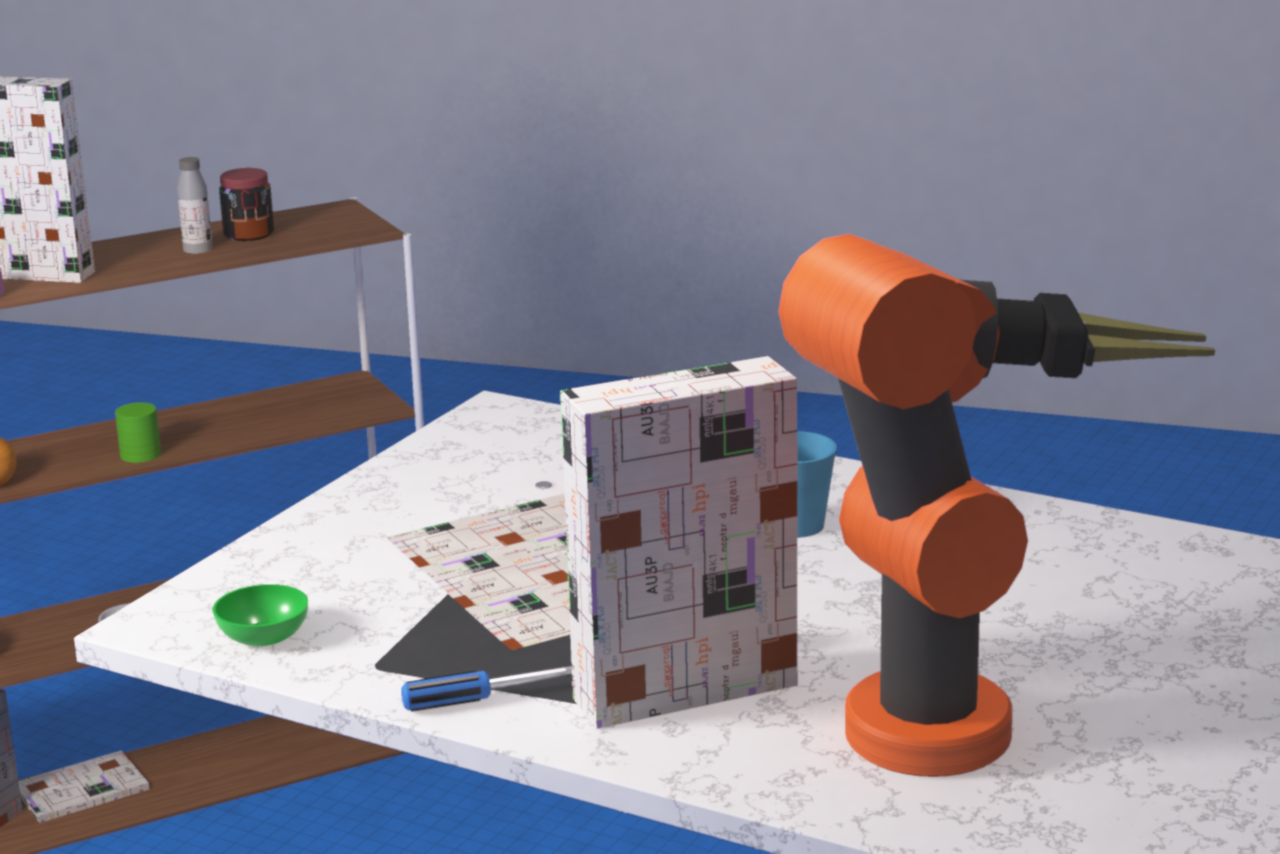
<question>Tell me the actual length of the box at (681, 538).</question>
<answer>Around 30cm.</answer>
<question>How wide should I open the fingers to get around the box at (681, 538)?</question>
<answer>Around 20cm.</answer>
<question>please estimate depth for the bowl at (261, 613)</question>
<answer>Around 230cm.</answer>
